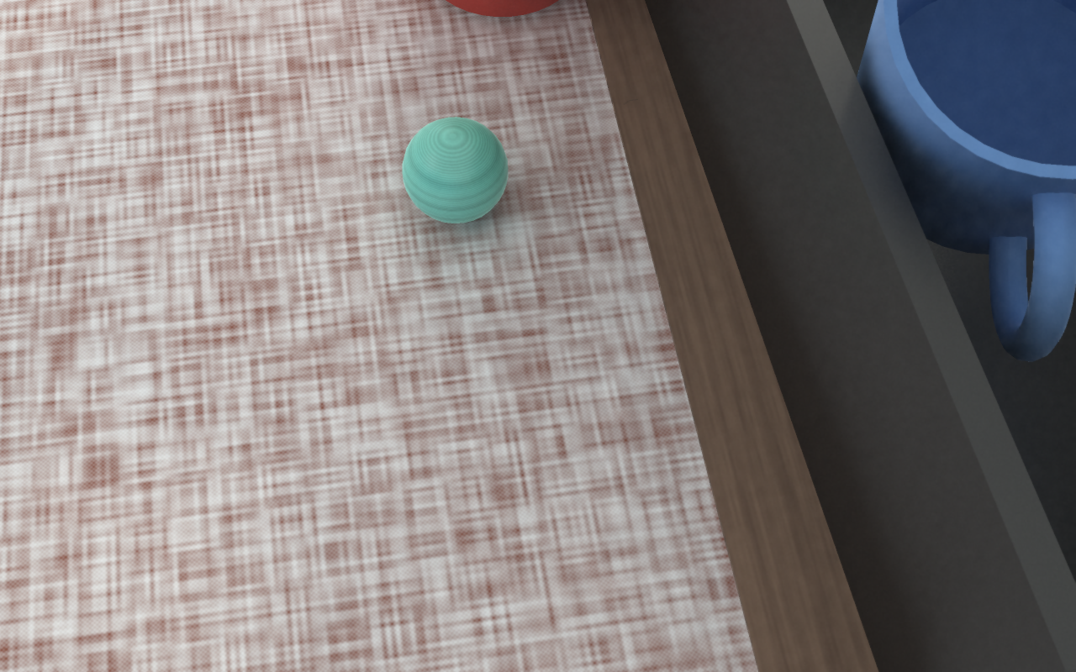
Q: When you look at this photo, can you tell me which of the two, pixel x=428, y=71 or the mug seen at x=1009, y=109, is positioned farther away from the camera that took it?
A: pixel x=428, y=71
Q: When you look at this photo, can you tell me which of the two, pixel x=921, y=213 or pixel x=234, y=230, is positioned farther away from the camera that took it?
A: pixel x=234, y=230
Q: In three-dimensional space, how far apart are the ball seen at x=455, y=170 and the mug seen at x=1009, y=109 in m? Roughly is fine. Just the number.
A: 0.17
Q: Tell me the distance between the camera and pixel x=733, y=250. (Unit: m) Roughly is fine. Just the number.
A: 0.51
Q: From where this photo was taken, how far away is the ball seen at x=455, y=170 in m? Roughly is fine. Just the number.
A: 0.49
Q: I need to know if pixel x=756, y=286 is closer than 0.2 meters to the camera. (Y/N)
A: N
Q: Tell me the distance from the viewpoint to pixel x=445, y=195. (Unit: m) Roughly is fine. Just the number.
A: 0.49
Q: distance from camera to pixel x=489, y=68 in m? Roughly is fine. Just the number.
A: 0.55
